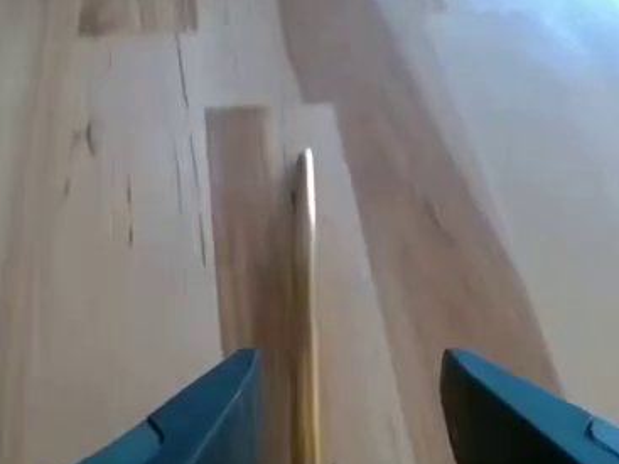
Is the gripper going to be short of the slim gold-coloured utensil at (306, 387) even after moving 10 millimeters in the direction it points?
Yes
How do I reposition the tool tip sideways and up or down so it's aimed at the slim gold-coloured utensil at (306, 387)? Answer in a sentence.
Shift it 11 millimeters left and 19 millimeters down.
